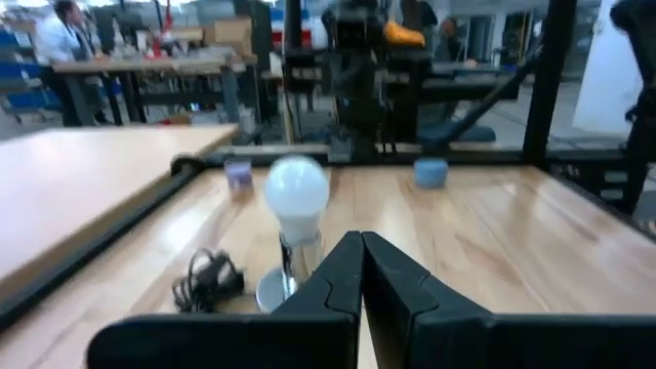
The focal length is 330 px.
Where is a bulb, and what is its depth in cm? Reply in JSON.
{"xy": [297, 189], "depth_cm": 28.1}
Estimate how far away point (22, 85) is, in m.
4.370
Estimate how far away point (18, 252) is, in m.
0.431
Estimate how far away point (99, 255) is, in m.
0.429
